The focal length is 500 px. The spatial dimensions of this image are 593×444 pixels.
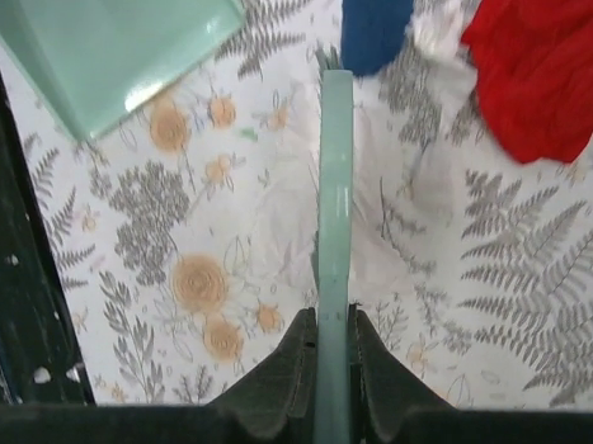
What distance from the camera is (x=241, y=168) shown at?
33.4 cm

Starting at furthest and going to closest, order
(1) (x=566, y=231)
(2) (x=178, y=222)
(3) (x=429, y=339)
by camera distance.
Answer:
(2) (x=178, y=222)
(3) (x=429, y=339)
(1) (x=566, y=231)

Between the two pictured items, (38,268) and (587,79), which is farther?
(38,268)

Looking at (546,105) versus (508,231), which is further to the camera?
(508,231)

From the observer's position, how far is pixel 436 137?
0.299 meters

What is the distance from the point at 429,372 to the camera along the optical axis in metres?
0.310

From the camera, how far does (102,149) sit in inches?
14.18

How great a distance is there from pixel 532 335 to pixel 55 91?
1.160 feet

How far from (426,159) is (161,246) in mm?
188

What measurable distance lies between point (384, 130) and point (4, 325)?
1.065ft

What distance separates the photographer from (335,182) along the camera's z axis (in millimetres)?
150

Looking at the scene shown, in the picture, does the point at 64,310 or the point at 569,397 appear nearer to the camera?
the point at 569,397

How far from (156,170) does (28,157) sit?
0.100 meters

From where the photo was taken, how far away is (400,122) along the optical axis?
0.304 metres

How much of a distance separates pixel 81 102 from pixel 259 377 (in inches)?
12.62

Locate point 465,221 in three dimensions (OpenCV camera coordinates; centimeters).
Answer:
(10.3, 0.0, 29.7)

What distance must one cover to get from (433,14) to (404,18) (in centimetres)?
1.7

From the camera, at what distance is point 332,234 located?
0.482ft

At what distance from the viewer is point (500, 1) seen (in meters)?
0.267

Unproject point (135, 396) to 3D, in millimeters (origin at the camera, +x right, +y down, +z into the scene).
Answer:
(-119, 129, 371)

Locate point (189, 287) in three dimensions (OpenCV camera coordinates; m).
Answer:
(-0.073, 0.046, 0.351)

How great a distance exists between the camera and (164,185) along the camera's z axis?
1.148 ft

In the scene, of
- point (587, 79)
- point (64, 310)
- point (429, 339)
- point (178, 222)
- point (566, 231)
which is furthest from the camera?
point (64, 310)
